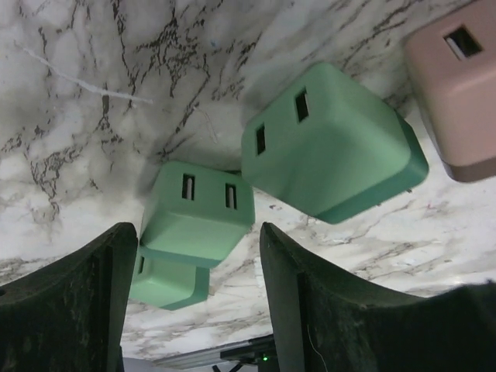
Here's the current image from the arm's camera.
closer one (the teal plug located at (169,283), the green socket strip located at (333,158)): the green socket strip
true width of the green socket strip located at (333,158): 48mm
